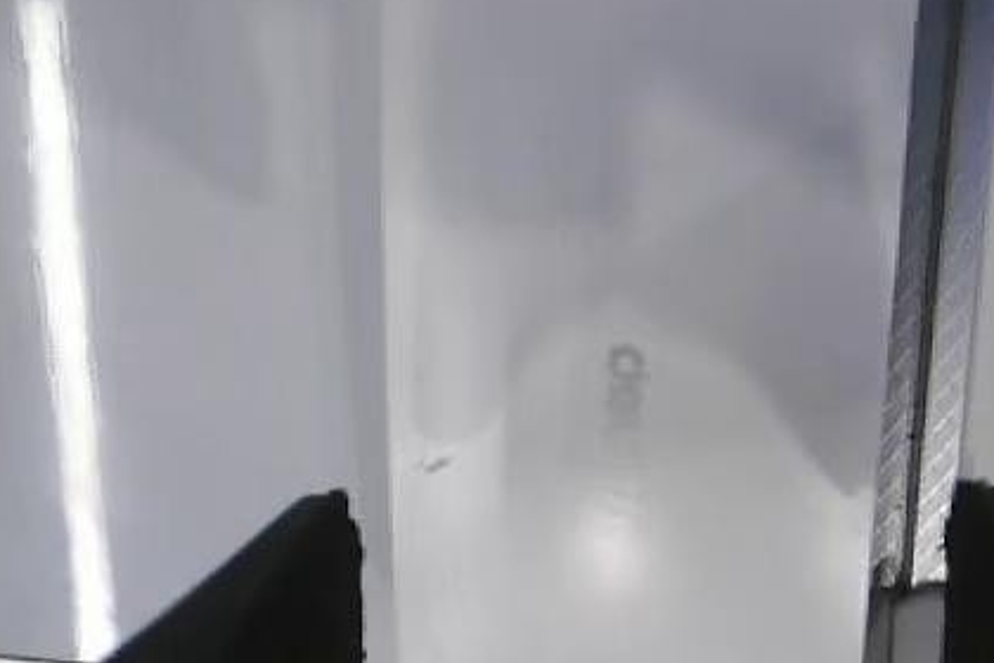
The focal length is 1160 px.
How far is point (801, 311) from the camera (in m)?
0.146
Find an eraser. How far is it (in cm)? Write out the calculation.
Pixel: (642, 339)
Edge pixels: (390, 324), (883, 366)
Apparent span = √((883 − 390)² + (366 − 324)²) = 495 px
Actual span ≈ 6.5 cm
Depth = focal length × actual span ÷ apparent span = 1160 × 6.5 ÷ 495 = 15.2 cm
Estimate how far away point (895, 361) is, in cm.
17.4
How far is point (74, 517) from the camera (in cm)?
20.9
